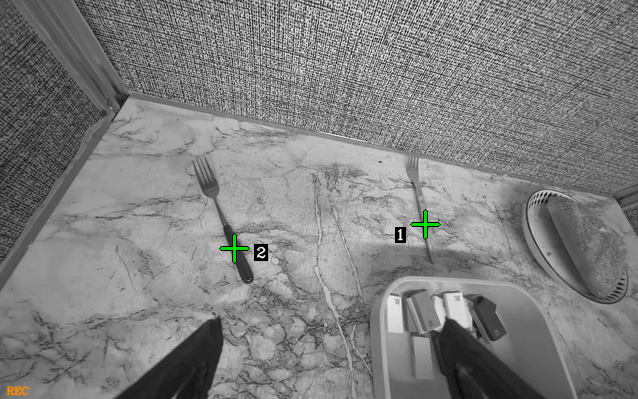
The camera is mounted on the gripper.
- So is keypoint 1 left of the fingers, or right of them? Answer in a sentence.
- Relative to the gripper, keypoint 1 is on the right.
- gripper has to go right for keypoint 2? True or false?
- false
